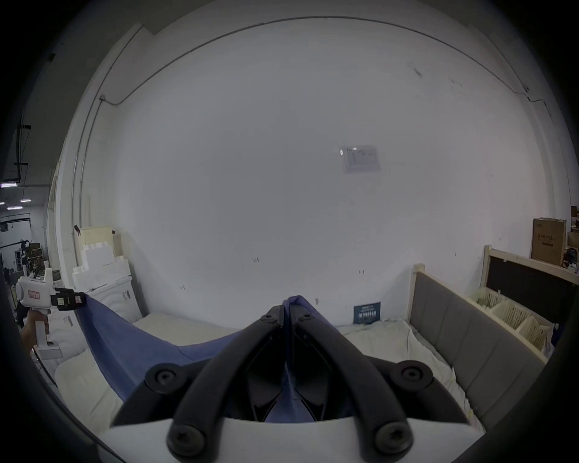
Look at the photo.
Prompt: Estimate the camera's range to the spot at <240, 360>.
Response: About 5.2 cm.

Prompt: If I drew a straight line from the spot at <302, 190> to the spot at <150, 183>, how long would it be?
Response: About 122.5 cm.

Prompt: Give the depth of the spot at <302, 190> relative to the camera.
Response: About 91.2 cm.

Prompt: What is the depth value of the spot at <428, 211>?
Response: About 81.2 cm.

